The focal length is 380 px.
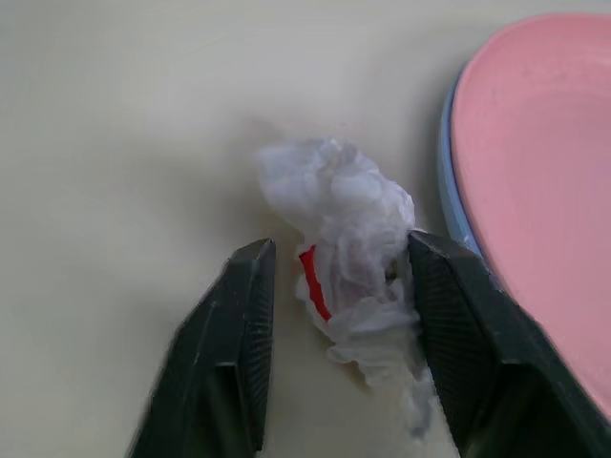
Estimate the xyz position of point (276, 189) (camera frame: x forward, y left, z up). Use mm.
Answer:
(108, 7, 11)

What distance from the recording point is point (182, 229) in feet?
0.383

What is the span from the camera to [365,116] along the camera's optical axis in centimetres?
16.0

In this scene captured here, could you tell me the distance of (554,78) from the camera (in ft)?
0.609

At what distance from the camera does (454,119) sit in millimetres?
145

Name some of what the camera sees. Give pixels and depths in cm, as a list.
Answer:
- light blue plate (451, 181): 13.3 cm

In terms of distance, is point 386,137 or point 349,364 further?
point 386,137

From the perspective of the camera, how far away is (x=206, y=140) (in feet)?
0.446

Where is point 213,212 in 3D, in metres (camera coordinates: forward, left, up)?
(0.118, 0.028, 0.005)

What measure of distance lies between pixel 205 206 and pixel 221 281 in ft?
0.168

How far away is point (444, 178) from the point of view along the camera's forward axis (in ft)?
0.441

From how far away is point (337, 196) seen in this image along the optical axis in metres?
0.096

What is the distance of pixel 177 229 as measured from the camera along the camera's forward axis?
0.117 meters

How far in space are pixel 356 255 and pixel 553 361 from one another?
4.4 cm

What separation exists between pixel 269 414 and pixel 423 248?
0.166 feet

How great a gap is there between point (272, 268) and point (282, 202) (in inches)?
0.84

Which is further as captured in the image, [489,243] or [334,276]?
[489,243]

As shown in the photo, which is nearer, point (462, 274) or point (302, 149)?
point (462, 274)
